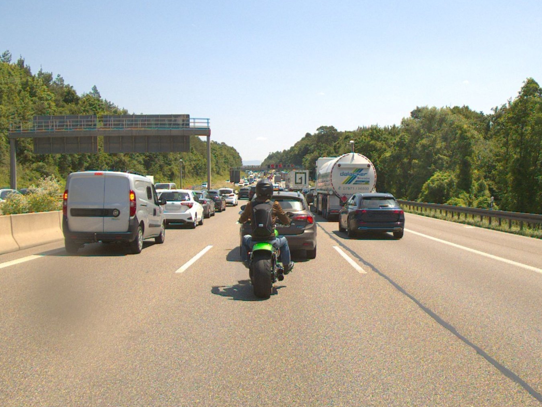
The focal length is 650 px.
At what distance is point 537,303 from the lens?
9.08m

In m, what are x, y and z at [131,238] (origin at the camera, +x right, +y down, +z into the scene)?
(-3.24, 0.79, 15.36)

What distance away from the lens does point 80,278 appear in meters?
11.2

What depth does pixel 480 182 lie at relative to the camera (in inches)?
3040

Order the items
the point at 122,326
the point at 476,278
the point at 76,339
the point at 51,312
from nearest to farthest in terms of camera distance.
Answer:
the point at 76,339 → the point at 122,326 → the point at 51,312 → the point at 476,278

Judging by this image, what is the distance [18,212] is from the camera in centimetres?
1897

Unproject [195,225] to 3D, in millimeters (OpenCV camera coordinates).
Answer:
(-2987, 835, 25934)

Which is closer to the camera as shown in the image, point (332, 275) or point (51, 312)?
point (51, 312)

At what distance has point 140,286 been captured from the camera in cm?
1052

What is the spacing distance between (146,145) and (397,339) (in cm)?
6830

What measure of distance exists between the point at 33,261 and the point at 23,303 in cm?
524

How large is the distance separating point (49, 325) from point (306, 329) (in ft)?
9.54

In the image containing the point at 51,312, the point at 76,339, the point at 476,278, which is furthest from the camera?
the point at 476,278

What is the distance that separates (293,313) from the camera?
8.20m

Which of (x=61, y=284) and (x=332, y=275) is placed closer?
(x=61, y=284)

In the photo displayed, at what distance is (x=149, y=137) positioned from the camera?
7303 centimetres

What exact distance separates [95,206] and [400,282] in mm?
7532

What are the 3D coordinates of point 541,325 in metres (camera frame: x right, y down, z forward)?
(3.17, 1.35, 7.54)

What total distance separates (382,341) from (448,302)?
2.64 m

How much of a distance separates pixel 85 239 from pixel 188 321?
8.14 m

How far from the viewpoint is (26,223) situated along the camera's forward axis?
16931mm

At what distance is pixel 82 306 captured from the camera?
8.72 m
